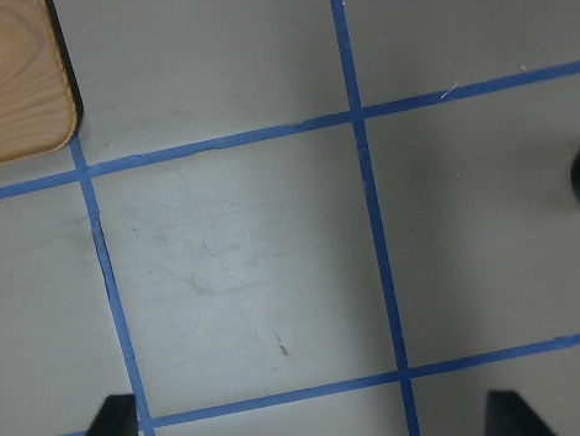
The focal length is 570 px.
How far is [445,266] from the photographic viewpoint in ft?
1.68

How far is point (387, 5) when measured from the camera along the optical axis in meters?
0.47

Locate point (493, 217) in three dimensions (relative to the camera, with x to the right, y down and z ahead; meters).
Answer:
(0.177, -0.001, 0.506)

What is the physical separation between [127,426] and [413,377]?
43.5 centimetres

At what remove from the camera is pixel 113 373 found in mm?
521

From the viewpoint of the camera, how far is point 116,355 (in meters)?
0.52

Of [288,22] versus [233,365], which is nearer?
[288,22]

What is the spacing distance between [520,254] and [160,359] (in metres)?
0.34

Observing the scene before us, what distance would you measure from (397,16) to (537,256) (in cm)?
24.3

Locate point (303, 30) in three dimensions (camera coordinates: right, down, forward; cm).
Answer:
(1.1, -15.7, 47.2)

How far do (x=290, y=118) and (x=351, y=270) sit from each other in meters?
0.14

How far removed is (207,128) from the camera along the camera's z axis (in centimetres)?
48.4

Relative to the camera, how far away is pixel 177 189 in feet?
1.62

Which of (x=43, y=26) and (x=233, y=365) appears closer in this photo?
(x=43, y=26)

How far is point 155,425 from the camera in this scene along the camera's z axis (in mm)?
531

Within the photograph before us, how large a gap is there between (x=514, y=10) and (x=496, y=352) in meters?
0.30

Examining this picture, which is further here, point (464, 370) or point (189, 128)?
point (464, 370)

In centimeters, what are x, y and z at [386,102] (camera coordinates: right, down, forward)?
(8.1, -9.8, 48.5)

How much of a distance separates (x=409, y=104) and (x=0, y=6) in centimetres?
35.2

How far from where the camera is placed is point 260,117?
1.587 ft

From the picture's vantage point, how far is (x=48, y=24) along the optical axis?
46.1 cm
